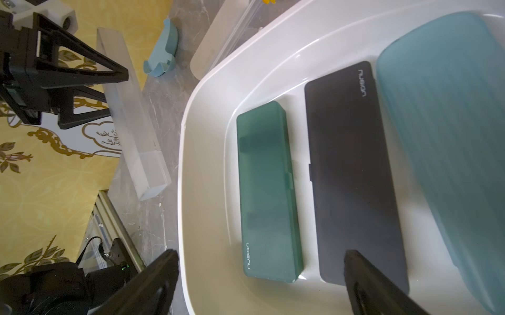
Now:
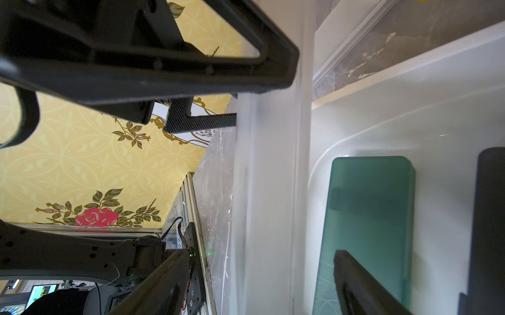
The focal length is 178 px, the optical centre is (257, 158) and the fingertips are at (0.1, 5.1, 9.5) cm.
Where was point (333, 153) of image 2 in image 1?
[238, 115]
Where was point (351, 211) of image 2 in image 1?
[253, 149]
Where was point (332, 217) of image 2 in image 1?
[243, 158]
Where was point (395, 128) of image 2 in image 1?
[269, 84]
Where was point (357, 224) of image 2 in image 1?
[257, 155]
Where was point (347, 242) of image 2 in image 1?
[254, 171]
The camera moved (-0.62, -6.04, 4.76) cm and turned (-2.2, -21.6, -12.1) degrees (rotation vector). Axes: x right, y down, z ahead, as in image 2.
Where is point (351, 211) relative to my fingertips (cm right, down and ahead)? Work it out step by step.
In image 1: (253, 149)
Lens distortion: small
With the camera's turn undone = (253, 149) rotated by (2.2, 21.6, 12.1) degrees = (325, 148)
Disparity in y = 148 - 211 = -63 px
Pixels from centre = 148 - 158 = -10 px
Depth = (focal length * move down - pixels from centre * move ahead) / disparity = (178 * (-6.04) - (-10) * 4.76) / (-63) = (-1075.12 - (-47.6)) / (-63) = -1027.52 / (-63) = 16.3 cm
Right of the camera ~ 8.6 cm
Down from the camera ~ 4.6 cm
From the fingertips = (right, down, depth) - fingertips = (8.6, 4.6, 16.3) - (0.1, 5.1, 9.5) = (8.5, -0.5, 6.8) cm
Is that point where the fingertips would close? no
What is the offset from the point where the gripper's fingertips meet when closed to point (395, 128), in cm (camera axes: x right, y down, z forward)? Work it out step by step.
In image 1: (269, 84)
Lens distortion: small, but non-square pixels can throw off triangulation
Estimated depth ~ 16.6 cm
Right of the camera ~ 12.9 cm
Down from the camera ~ -2.6 cm
From the fingertips = (right, down, depth) - fingertips = (12.9, -2.6, 16.6) - (0.1, 5.1, 9.5) = (12.8, -7.7, 7.1) cm
Is that point where the fingertips would close? no
